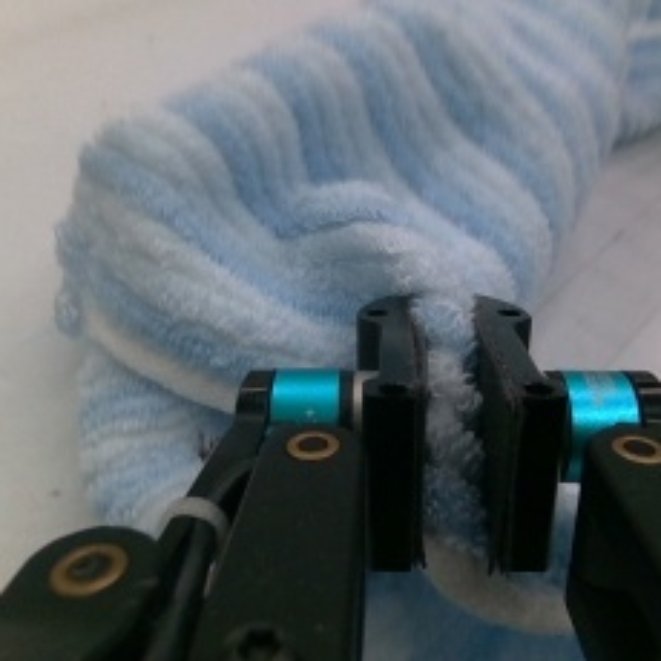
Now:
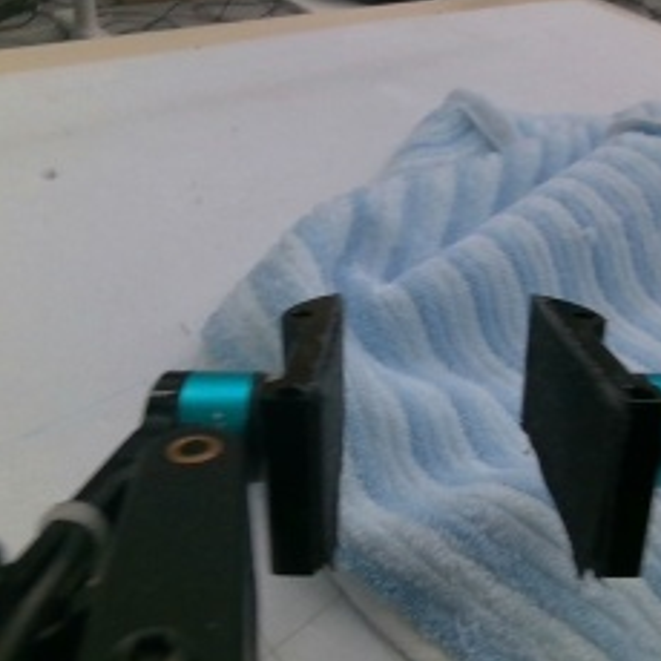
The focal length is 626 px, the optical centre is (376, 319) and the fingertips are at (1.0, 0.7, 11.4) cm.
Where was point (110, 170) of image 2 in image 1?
[8, 98]
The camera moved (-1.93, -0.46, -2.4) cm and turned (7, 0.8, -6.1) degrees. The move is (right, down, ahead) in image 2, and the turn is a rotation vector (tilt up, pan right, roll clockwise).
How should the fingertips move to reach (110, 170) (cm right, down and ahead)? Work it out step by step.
In image 1: (8, 98)
Lens distortion: small
Without the rotation = (8, 98) rotated by (-7, -0.8, 6.1) degrees = (31, 143)
Parallax in x = 31 - 110 = -79 px
Pixels from centre = 31 - 376 = -345 px
Depth = (focal length * move right - pixels from centre * move ahead) / parallax = (626 * (-1.93) - (-345) * (-2.4)) / (-79) = (-1208.18 - 828) / (-79) = -2036.18 / (-79) = 25.8 cm
Right of the camera = (x - centre x) * depth / focal length = (110 - 376) * 25.8 / 626 = -11.0 cm
Down from the camera = (y - centre y) * depth / focal length = (170 - 319) * 25.8 / 626 = -6.1 cm
Offset = (right, down, depth) - fingertips = (-11.0, -6.1, 25.8) - (1.0, 0.7, 11.4) = (-12.0, -6.8, 14.4) cm
Between the fingers? no
